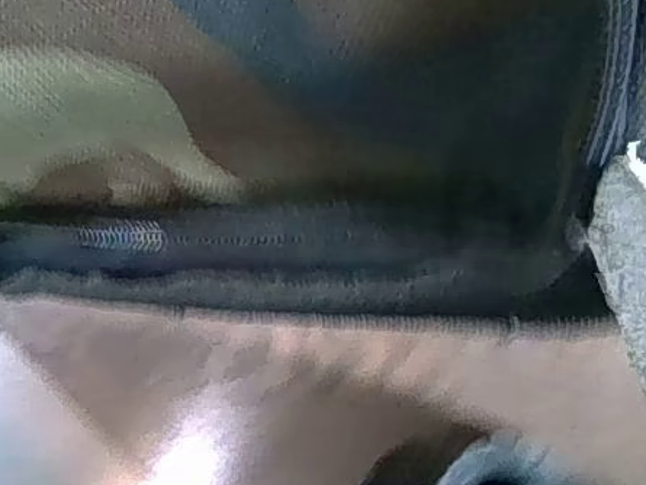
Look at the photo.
If you measured straight from point (484, 452) to point (211, 423) with a ruler, what would you get? Tell me briefly. Answer: approx 27.4 cm
I'm trying to figure out if point (484, 452) or point (211, 423) is closer to the camera. Which? Tell me briefly. Answer: Point (484, 452), by the look of it.
What depth does the camera see point (503, 442) at? Tell me briefly. Answer: Roughly 50.8 cm.
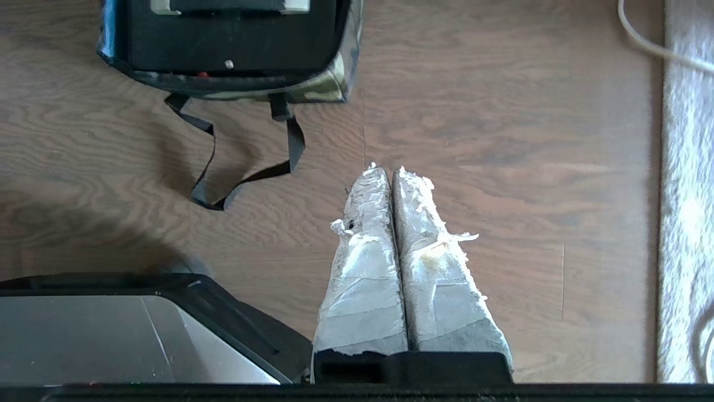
If you measured straight from the soft rectangular camouflage fabric bag at (329, 83) to point (513, 103) with a ruler, what would you get? Tell me briefly. Answer: approx 30.0 cm
I'm trying to figure out if point (183, 176) or the soft rectangular camouflage fabric bag at (329, 83) is closer to the camera. Which? Reply in plain English. Answer: The soft rectangular camouflage fabric bag at (329, 83), by the look of it.
What depth does the camera see point (678, 349) at? Tell me briefly. Answer: Roughly 58.6 cm.
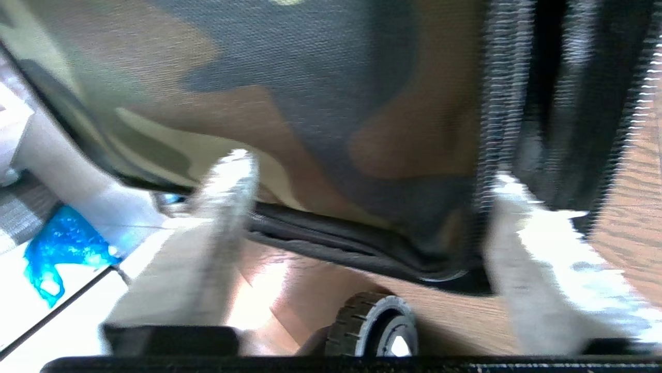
If you measured straight from point (315, 308) to point (309, 264) with a ruler, what would you get? Tell me briefly. Answer: approx 13.5 cm
I'm trying to figure out if point (301, 312) or point (442, 314) is closer to the camera. Which? Tell me briefly. Answer: Point (442, 314), by the look of it.
What depth does the camera see point (497, 329) at? Tell me briefly. Answer: Roughly 39.9 cm.
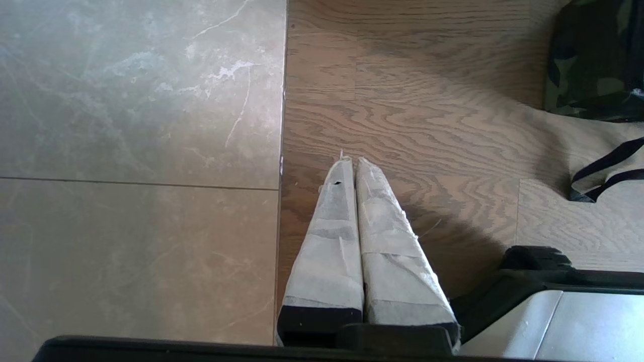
If you measured straight from point (23, 85) to the grey tile at (141, 125) with a ruler, what would you get? Tell me briefly. Answer: approx 24.8 cm
What depth does the camera see the grey tile at (141, 125) at? Tell me briefly. Answer: Roughly 60.6 cm.
